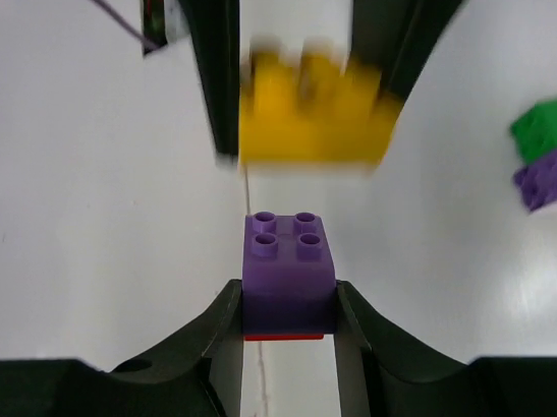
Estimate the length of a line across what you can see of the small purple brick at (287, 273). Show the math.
Real span ≈ 3.1 cm
Opposite edges: (242, 273), (334, 273)
Span in the image = 334 - 242 = 92 px
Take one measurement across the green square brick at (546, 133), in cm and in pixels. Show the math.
Real span ≈ 3.1 cm
Opposite edges: (532, 107), (555, 148)
Span in the image = √((555 - 532)² + (148 - 107)²) = 47 px
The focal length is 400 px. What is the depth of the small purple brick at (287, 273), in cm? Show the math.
Distance from the camera = focal length × real span / span in the image = 400 × 3.1 / 92 = 13.5 cm
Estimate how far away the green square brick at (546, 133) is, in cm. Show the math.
Distance from the camera = focal length × real span / span in the image = 400 × 3.1 / 47 = 26.4 cm
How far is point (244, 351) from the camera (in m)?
0.388
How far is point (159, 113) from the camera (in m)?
0.457
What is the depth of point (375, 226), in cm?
34.1
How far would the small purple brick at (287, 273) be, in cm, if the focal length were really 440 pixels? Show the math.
Distance from the camera = focal length × real span / span in the image = 440 × 3.1 / 92 = 14.8 cm
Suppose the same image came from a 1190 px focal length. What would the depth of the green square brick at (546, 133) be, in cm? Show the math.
Distance from the camera = focal length × real span / span in the image = 1190 × 3.1 / 47 = 78.5 cm
